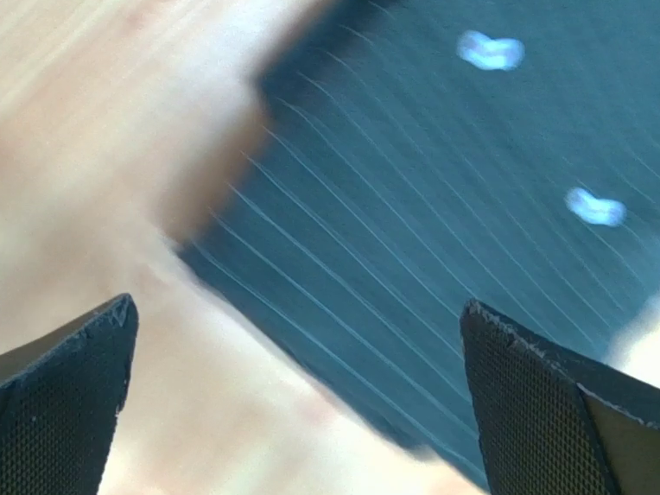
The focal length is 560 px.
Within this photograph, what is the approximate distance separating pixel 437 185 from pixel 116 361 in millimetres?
157

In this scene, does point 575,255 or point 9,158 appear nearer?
point 9,158

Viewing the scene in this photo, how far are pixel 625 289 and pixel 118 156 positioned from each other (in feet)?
0.82

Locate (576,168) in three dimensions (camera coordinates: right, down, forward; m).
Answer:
(0.112, -0.036, 0.260)

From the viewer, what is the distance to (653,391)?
0.291 ft

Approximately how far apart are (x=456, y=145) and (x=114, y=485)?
20.2 centimetres

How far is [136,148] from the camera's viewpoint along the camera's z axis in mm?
198

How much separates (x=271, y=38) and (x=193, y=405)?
0.15 meters

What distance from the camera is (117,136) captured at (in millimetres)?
195

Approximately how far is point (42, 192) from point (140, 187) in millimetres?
33

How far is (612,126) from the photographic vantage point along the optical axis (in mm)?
263

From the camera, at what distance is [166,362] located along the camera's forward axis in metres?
0.22

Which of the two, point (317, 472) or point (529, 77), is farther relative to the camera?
point (317, 472)

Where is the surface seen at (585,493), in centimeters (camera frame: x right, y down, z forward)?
(3.8, 3.7, 8.6)

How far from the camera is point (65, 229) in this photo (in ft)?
0.64

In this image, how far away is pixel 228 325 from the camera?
23.2cm

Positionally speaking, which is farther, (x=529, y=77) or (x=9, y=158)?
(x=529, y=77)

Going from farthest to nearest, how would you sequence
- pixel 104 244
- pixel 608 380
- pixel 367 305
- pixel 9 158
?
1. pixel 367 305
2. pixel 104 244
3. pixel 9 158
4. pixel 608 380

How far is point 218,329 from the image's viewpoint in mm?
230

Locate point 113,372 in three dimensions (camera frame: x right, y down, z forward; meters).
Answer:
(-0.050, 0.029, 0.128)

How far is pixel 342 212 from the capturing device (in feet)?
0.77

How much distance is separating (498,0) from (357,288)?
134 millimetres

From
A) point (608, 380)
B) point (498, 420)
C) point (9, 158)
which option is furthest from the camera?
point (9, 158)
